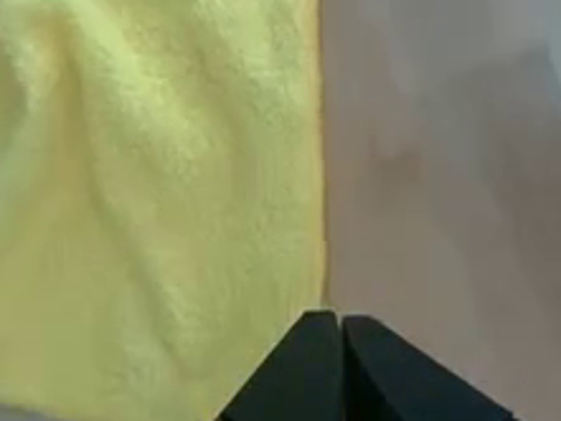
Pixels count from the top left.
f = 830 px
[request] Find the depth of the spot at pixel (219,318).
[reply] 0.275 m.
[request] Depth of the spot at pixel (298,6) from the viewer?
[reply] 0.252 m.
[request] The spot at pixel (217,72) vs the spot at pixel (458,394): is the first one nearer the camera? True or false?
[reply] False.
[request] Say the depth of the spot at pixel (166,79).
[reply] 0.274 m.
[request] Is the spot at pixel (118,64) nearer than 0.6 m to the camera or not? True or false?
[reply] True.
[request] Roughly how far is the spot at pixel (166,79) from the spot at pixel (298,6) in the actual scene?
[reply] 0.052 m.
